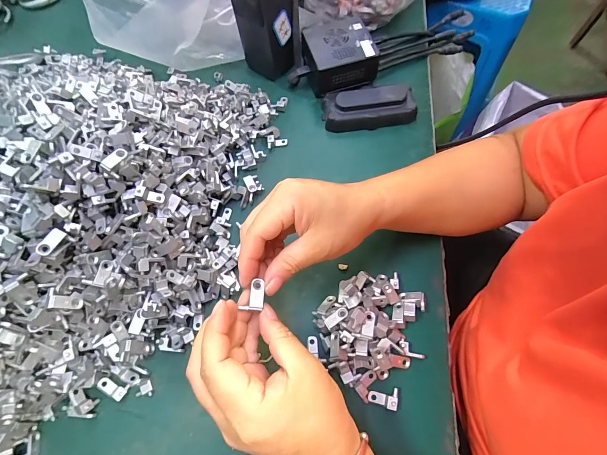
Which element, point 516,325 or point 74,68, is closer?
point 516,325

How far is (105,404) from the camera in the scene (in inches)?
10.97

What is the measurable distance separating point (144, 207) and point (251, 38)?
0.253 m

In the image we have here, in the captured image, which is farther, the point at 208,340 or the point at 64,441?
the point at 64,441

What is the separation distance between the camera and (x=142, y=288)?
0.919 ft

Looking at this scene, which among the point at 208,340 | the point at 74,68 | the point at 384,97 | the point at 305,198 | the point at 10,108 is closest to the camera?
the point at 208,340

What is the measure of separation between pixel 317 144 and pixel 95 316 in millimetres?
287

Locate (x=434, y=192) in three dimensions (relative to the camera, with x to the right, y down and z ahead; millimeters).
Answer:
(110, -30, 266)

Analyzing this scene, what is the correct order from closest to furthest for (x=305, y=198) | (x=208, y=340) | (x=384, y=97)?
(x=208, y=340), (x=305, y=198), (x=384, y=97)

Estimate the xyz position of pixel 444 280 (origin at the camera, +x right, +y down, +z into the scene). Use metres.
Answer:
(0.137, 0.051, 0.308)

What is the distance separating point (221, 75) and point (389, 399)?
1.387 feet

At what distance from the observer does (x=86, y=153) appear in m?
0.270

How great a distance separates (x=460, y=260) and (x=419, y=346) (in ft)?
0.646

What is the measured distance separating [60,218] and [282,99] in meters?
0.273

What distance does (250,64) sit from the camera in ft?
1.435

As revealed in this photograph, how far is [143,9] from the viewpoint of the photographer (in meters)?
0.394

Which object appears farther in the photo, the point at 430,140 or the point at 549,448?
the point at 430,140

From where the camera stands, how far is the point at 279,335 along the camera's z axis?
0.708ft

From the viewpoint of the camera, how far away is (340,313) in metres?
0.276

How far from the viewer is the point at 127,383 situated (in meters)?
0.282

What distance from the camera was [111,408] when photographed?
0.912ft

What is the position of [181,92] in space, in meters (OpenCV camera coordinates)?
(-0.151, -0.167, 0.392)

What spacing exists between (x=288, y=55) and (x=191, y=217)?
0.249 metres
